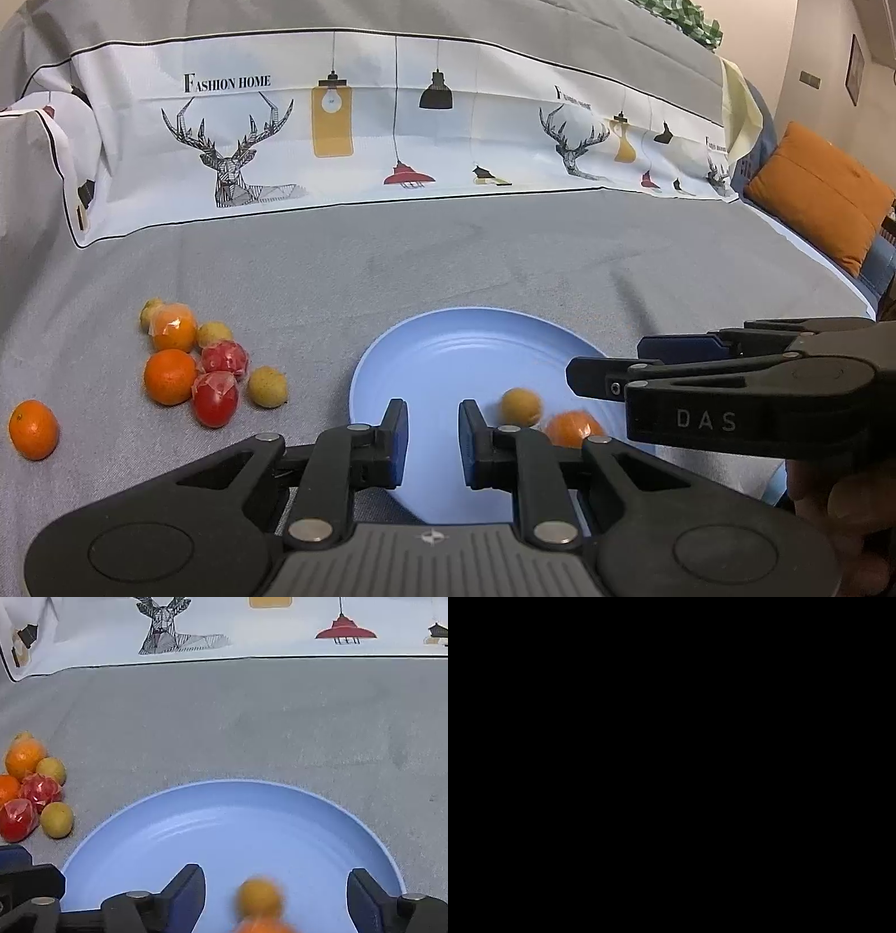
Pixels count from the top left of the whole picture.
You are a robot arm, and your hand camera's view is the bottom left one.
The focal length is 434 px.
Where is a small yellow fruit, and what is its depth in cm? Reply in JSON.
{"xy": [259, 896], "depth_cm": 23.3}
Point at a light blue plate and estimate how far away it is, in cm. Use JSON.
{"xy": [224, 826], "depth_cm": 29.1}
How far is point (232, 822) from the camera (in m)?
0.293
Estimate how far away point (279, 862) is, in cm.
26.8
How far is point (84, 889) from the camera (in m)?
0.241
